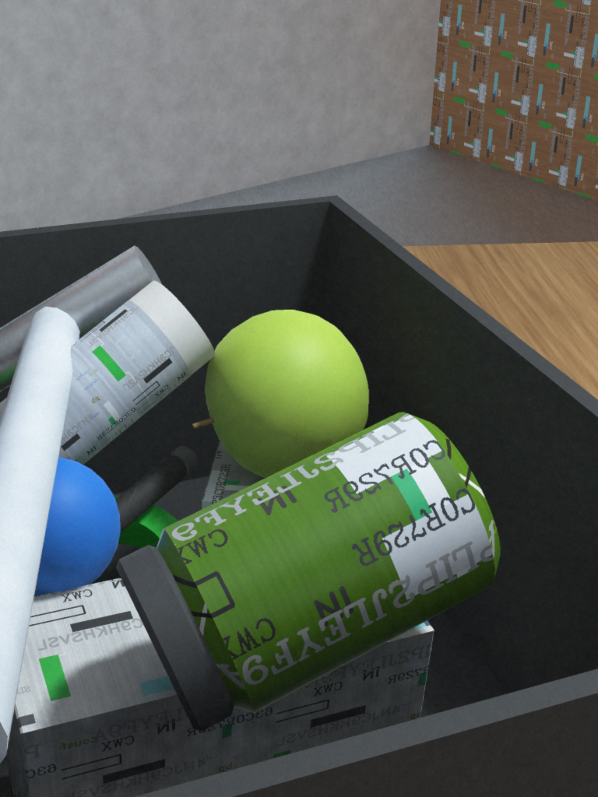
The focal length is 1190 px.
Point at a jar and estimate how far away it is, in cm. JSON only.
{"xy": [313, 567], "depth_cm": 38.0}
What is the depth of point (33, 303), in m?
0.63
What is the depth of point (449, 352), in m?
0.56
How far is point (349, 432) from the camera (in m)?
0.55
